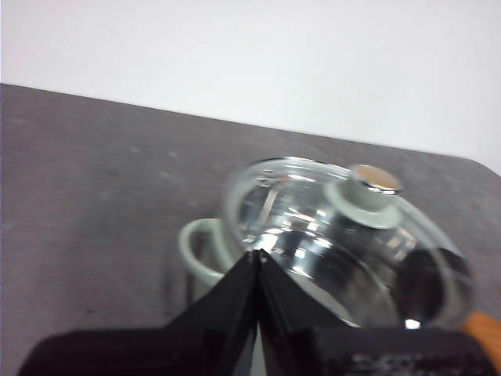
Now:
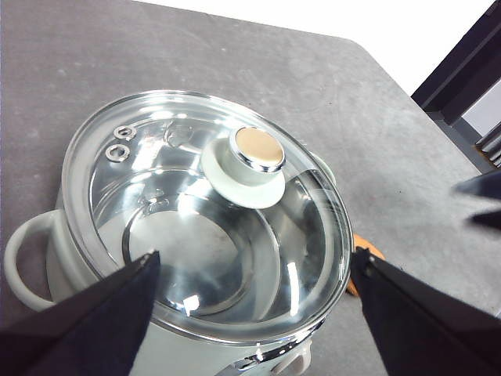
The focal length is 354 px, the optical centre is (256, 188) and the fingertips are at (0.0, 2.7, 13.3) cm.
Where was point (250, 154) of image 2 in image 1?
[370, 182]
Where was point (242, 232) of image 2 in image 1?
[352, 291]
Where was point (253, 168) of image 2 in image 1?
[372, 189]
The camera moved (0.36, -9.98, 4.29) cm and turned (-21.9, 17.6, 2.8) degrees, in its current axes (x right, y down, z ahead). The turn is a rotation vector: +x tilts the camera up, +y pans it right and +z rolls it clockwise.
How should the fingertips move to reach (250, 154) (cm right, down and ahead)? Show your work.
Same point in image 1: (370, 182)
Lens distortion: small
Corrected for the turn = (370, 182) rotated by (21.9, -17.6, -2.8) degrees = (257, 38)
Shift in y = 38 − 154 = -116 px
Pixels from centre = 38 − 188 = -150 px
Depth = (focal length × move down − pixels from centre × move ahead) ÷ shift = (354 × (-9.98) − (-150) × 4.29) ÷ (-116) = (-3532.92 − (-643.5)) ÷ (-116) = -2889.42 ÷ (-116) = 24.9 cm
Right of the camera = (x − centre x) × depth ÷ focal length = (250 − 256) × 24.9 ÷ 354 = -0.4 cm
Down from the camera = (y − centre y) × depth ÷ focal length = (154 − 188) × 24.9 ÷ 354 = -2.4 cm
Offset = (right, down, depth) − fingertips = (-0.4, -2.4, 24.9) − (0.0, 2.7, 13.3) = (-0.4, -5.1, 11.6) cm
Between the fingers? no
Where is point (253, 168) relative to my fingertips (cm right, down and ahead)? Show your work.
Same point in image 1: (372, 189)
Lens distortion: small
Corrected for the turn = (372, 189) rotated by (21.9, -17.6, -2.8) degrees = (259, 46)
Shift in y = 46 − 168 = -122 px
Pixels from centre = 46 − 188 = -142 px
Depth = (focal length × move down − pixels from centre × move ahead) ÷ shift = (354 × (-9.98) − (-142) × 4.29) ÷ (-122) = (-3532.92 − (-609.18)) ÷ (-122) = -2923.74 ÷ (-122) = 24.0 cm
Right of the camera = (x − centre x) × depth ÷ focal length = (253 − 256) × 24.0 ÷ 354 = -0.2 cm
Down from the camera = (y − centre y) × depth ÷ focal length = (168 − 188) × 24.0 ÷ 354 = -1.4 cm
Offset = (right, down, depth) − fingertips = (-0.2, -1.4, 24.0) − (0.0, 2.7, 13.3) = (-0.2, -4.1, 10.7) cm
Between the fingers? no
